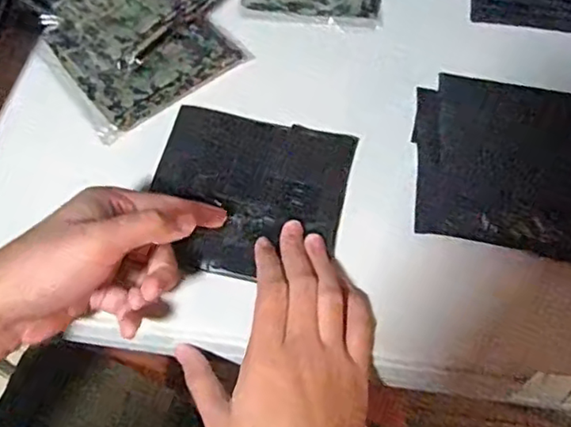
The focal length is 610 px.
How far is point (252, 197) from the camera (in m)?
0.45
